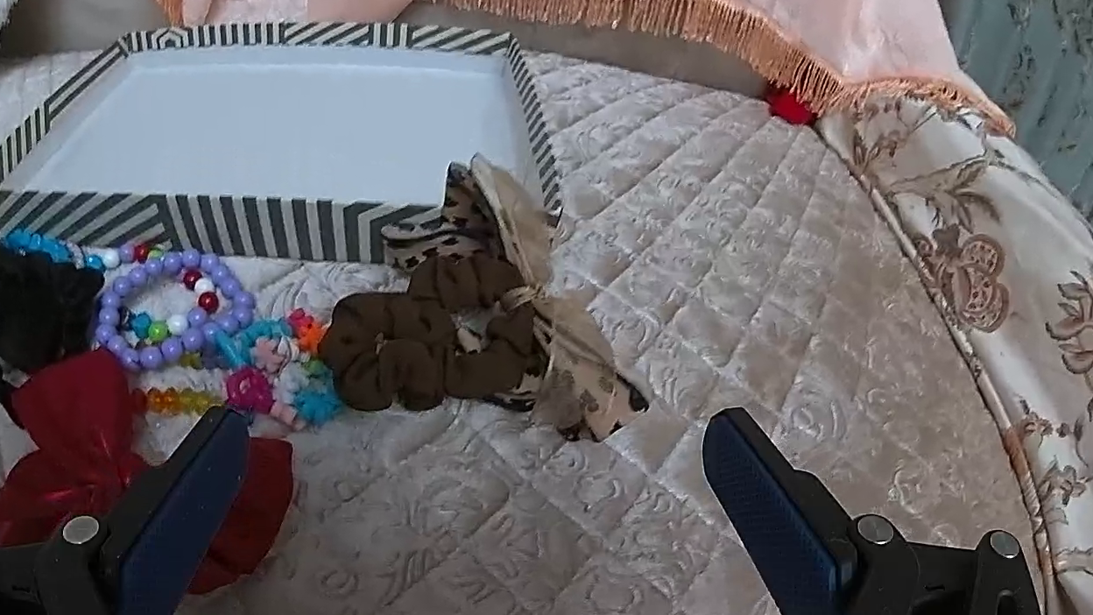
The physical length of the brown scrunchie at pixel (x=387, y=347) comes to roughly 8 centimeters.
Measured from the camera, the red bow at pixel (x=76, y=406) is 14 centimeters away.
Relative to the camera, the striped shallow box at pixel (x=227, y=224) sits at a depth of 23 centimeters.
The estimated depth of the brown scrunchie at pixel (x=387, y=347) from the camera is 17 centimeters.
